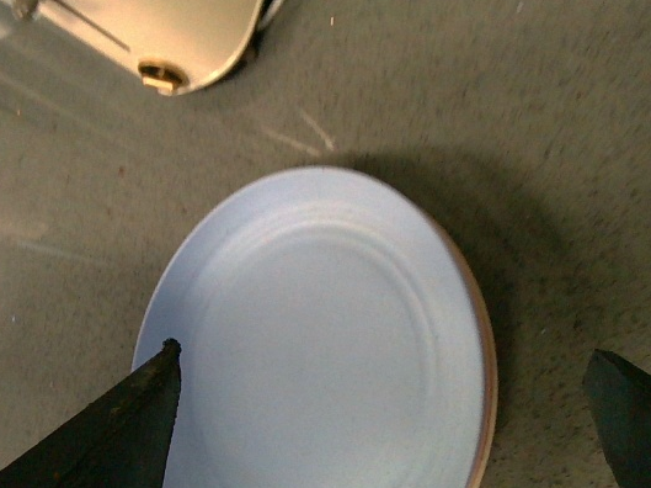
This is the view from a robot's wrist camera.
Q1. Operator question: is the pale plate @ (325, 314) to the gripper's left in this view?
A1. yes

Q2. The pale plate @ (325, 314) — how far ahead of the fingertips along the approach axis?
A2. approximately 14 cm

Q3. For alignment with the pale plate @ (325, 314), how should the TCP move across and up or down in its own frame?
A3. 2 cm to the left / 10 cm down

